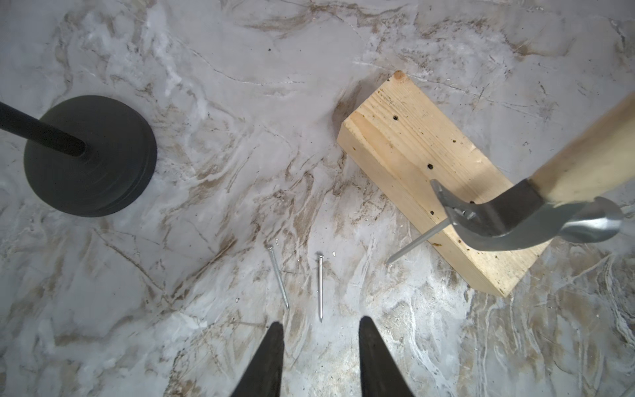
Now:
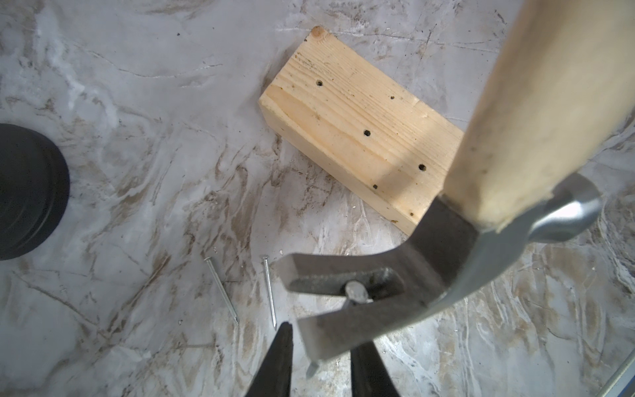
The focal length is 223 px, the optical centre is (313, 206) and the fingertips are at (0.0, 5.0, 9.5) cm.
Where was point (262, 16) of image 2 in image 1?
[343, 48]
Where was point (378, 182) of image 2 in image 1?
[435, 209]
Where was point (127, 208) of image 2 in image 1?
[204, 191]
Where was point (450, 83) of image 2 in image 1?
[495, 135]
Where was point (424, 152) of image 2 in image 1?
[475, 191]
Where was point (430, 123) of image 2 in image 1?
[483, 168]
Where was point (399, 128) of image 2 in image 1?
[457, 167]
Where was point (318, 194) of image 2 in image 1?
[372, 209]
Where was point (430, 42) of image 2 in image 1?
[482, 98]
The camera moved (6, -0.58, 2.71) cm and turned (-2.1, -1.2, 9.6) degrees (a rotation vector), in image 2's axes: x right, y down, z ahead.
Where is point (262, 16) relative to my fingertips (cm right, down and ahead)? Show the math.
Match in image 1: (343, 48)
Lens distortion: small
Without the rotation = (343, 48) rotated by (2.1, 1.2, -9.6) degrees = (320, 32)
Shift in x = 320 - 262 = 58 px
Pixels from centre = 320 - 313 = 7 px
Depth = (focal length * move right - pixels from centre * move ahead) / shift = (223 * 6 - 7 * 2.71) / 58 = (1338 - 18.97) / 58 = 1319.03 / 58 = 22.7 cm
Right of the camera: about -5.2 cm
Down from the camera: about -18.1 cm
Offset = (right, down, depth) - fingertips = (-5.2, -18.1, 22.7) - (0.0, 5.0, 9.5) = (-5.2, -23.1, 13.2) cm
Would the fingertips close on that exact spot? no
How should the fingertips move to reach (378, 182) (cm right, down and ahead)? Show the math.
Match in image 1: (435, 209)
Lens distortion: small
Without the rotation = (435, 209) rotated by (2.1, 1.2, -9.6) degrees = (439, 180)
Shift in x = 439 - 378 = 61 px
Pixels from centre = 439 - 313 = 126 px
Depth = (focal length * move right - pixels from centre * move ahead) / shift = (223 * 6 - 126 * 2.71) / 61 = (1338 - 341.46) / 61 = 996.54 / 61 = 16.3 cm
Right of the camera: about 4.8 cm
Down from the camera: about -1.6 cm
Offset = (right, down, depth) - fingertips = (4.8, -1.6, 16.3) - (0.0, 5.0, 9.5) = (4.8, -6.6, 6.8) cm
Would the fingertips close on that exact spot? no
